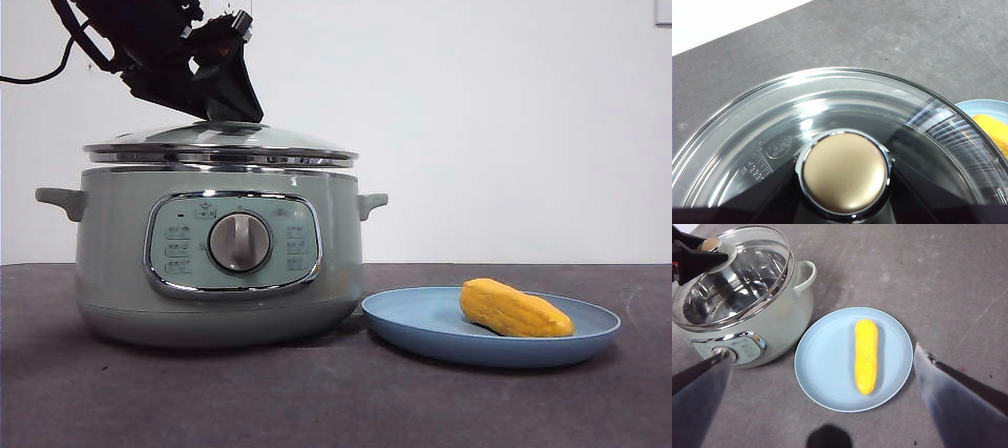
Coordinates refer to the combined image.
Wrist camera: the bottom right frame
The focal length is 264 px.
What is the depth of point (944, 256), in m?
0.565
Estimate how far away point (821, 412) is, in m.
0.410
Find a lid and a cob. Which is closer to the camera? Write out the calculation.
Lid: at (750, 278), depth ~ 55.9 cm
Cob: at (867, 355), depth ~ 41.5 cm
Compare the depths: 41.5 < 55.9
Closer to the camera: cob
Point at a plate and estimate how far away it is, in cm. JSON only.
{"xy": [826, 366], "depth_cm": 45.6}
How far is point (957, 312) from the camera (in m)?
0.467
